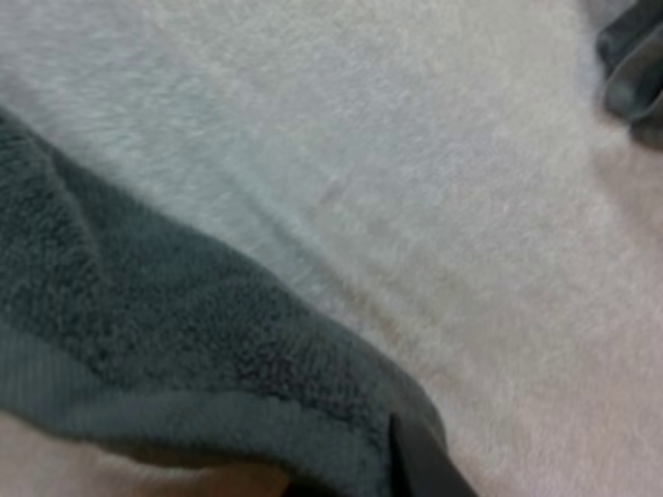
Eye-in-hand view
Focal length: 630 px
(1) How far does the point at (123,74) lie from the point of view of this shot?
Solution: About 36.3 centimeters.
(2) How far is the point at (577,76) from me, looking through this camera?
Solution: The depth is 44.2 centimeters.
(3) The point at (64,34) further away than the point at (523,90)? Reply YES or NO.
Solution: NO
